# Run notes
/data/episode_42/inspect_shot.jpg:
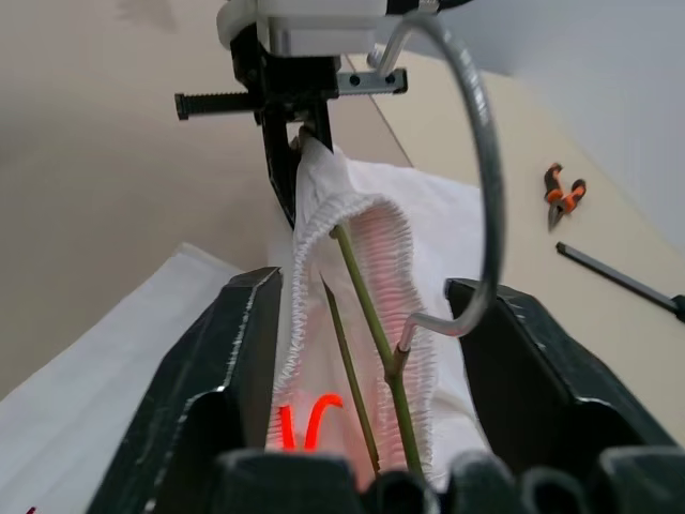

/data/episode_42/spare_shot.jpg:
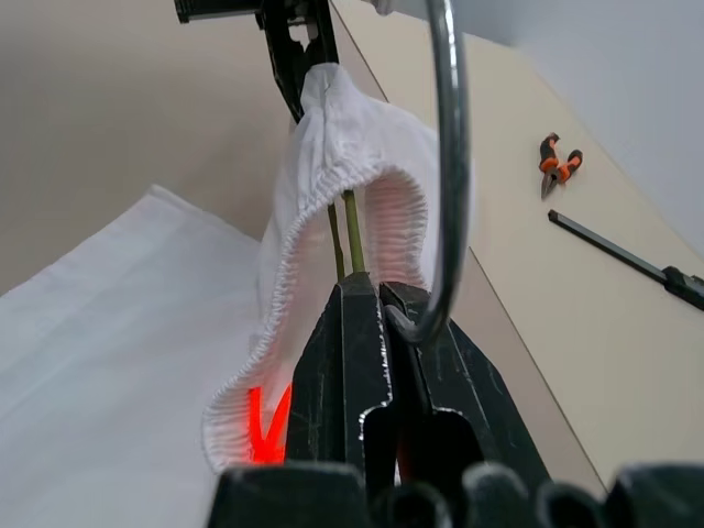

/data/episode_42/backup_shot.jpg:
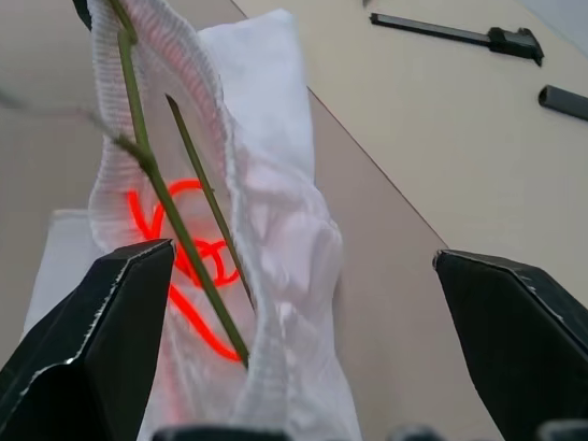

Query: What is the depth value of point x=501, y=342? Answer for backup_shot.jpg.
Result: ~3.0 in
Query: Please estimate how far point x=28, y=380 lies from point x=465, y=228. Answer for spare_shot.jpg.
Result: ~7.8 in
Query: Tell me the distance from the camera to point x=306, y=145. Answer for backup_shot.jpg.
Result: ~15.2 in
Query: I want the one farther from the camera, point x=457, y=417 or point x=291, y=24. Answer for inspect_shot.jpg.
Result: point x=457, y=417
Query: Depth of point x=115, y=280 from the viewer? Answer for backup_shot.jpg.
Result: ~2.7 in
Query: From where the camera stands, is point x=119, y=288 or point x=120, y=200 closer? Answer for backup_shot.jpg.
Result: point x=119, y=288
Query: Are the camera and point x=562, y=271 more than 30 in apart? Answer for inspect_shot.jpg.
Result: no
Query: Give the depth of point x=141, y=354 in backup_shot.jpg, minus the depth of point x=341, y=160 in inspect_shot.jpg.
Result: -5.4 in
